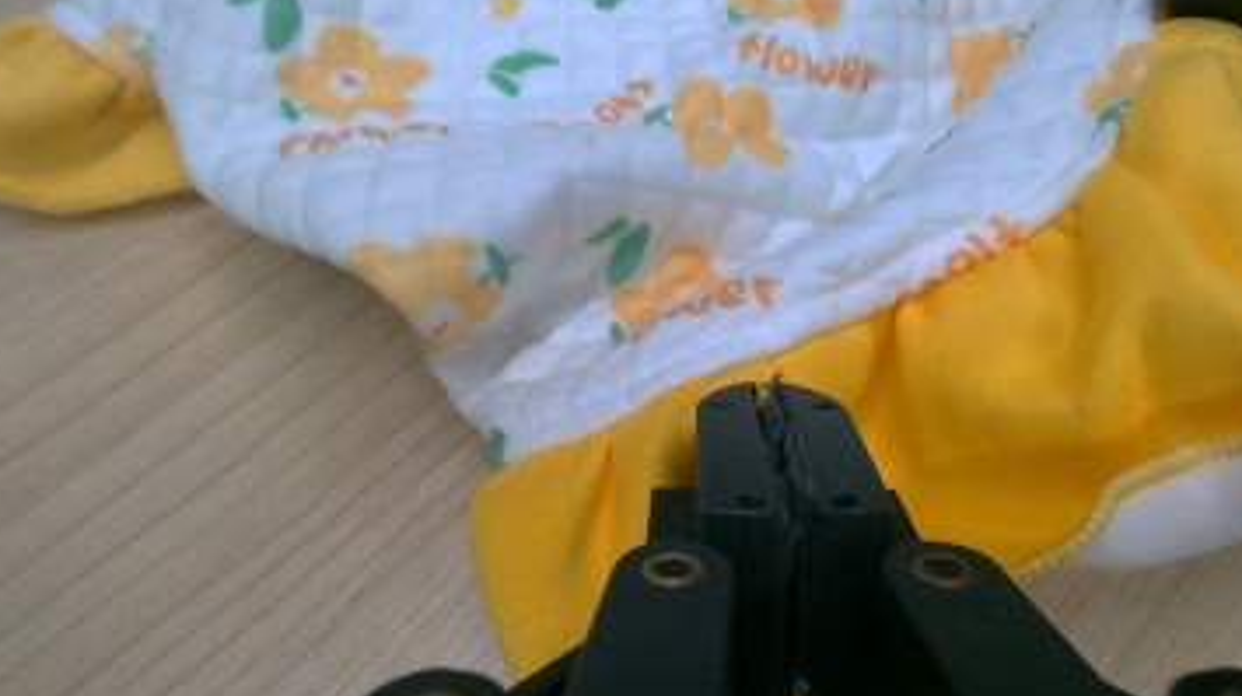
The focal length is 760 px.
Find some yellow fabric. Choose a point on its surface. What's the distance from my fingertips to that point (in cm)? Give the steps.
Where the fingertips would meet: pixel (751, 456), depth ~ 11.4 cm
Yellow fabric: pixel (61, 145), depth ~ 15.0 cm
Forward = object depth - fingertip depth = 15.0 - 11.4 = 3.6 cm
Right of the fingertips ~ -13.4 cm
Down from the fingertips ~ -5.9 cm
Straight-line distance = sqrt(forward**2 + right**2 + down**2) = sqrt(3.6**2 + (-13.4)**2 + (-5.9)**2) = 15.1 cm
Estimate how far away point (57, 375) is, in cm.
14.1
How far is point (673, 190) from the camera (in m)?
0.125
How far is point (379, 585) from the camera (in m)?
0.125
